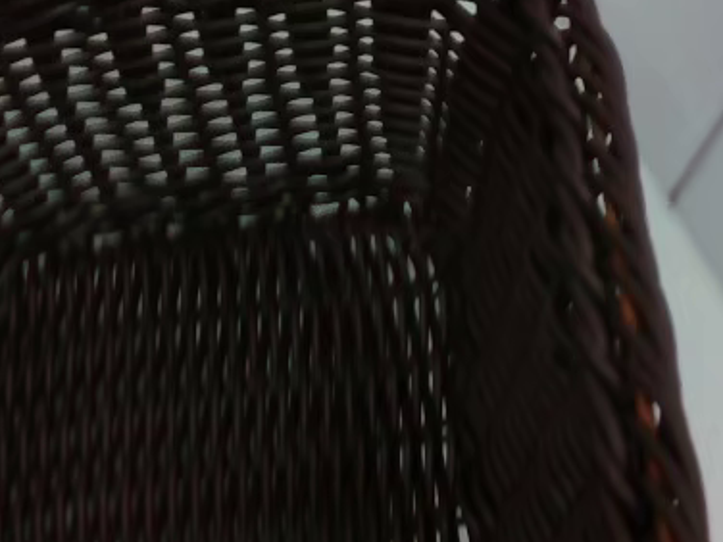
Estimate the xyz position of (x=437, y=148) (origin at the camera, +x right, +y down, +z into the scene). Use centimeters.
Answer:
(2.5, -4.0, 38.2)

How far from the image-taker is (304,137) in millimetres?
385

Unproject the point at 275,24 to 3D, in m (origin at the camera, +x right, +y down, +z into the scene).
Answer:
(-0.026, -0.074, 0.346)

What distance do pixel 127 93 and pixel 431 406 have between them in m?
0.136

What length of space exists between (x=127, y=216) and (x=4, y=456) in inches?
3.55

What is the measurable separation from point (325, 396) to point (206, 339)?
0.141 ft

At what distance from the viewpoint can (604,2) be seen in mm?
451

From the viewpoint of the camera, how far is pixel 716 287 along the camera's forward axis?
420 millimetres

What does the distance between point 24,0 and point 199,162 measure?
0.083 m

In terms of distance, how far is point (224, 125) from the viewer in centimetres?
37.4

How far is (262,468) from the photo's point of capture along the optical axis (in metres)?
0.350

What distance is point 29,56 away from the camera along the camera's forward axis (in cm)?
33.8

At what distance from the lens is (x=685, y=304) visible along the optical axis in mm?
415

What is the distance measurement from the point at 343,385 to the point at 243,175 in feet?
0.262

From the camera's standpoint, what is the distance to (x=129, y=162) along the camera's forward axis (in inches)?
14.89

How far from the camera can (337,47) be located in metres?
0.355

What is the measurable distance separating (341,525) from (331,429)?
0.031 metres

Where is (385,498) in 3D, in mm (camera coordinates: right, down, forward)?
(7, 67, 348)
